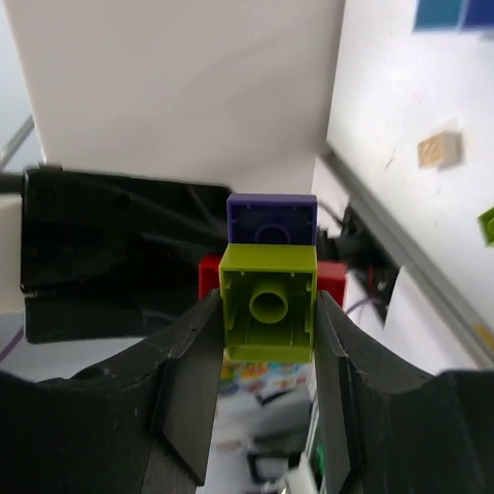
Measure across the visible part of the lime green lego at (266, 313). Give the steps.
True size ≈ 4.0 cm
Opposite edges: (266, 361), (268, 244)
Apparent size = √((268 − 266)² + (361 − 244)²) = 117 px
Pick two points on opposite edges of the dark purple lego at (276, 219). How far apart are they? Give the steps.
True size ≈ 3.1 cm
Opposite edges: (228, 218), (316, 220)
Apparent size = √((316 − 228)² + (220 − 218)²) = 88 px
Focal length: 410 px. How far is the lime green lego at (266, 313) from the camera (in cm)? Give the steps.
Distance = focal length × true size ÷ apparent size = 410 × 4.0 ÷ 117 = 14.0 cm
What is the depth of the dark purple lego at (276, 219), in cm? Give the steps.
Distance = focal length × true size ÷ apparent size = 410 × 3.1 ÷ 88 = 14.4 cm
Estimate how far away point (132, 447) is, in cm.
6.0
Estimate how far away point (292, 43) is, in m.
0.735
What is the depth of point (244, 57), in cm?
73.0
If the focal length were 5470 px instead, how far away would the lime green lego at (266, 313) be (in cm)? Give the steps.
Distance = focal length × true size ÷ apparent size = 5470 × 4.0 ÷ 117 = 187.0 cm
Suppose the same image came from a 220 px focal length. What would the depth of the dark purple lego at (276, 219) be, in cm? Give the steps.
Distance = focal length × true size ÷ apparent size = 220 × 3.1 ÷ 88 = 7.8 cm
